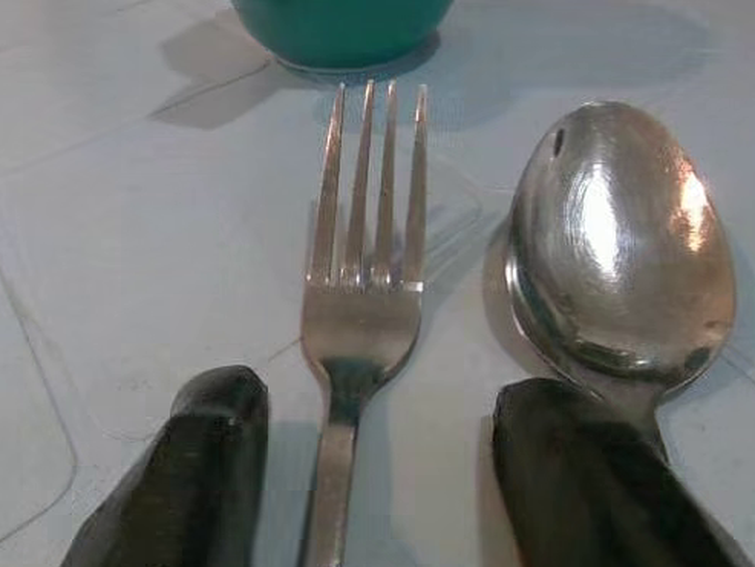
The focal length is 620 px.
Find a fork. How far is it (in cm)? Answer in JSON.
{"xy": [351, 324], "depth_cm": 12.4}
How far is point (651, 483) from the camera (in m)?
0.072
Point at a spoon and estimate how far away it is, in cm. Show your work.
Position in the image: (620, 239)
Edges: (520, 177), (727, 339)
Span in the image = sqrt((727 - 520)^2 + (339 - 177)^2) = 263 px
True span: about 4.9 cm
Distance = focal length * true span / span in the image = 620 * 4.9 / 263 = 11.6 cm
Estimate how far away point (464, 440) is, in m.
0.105
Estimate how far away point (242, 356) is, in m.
0.123
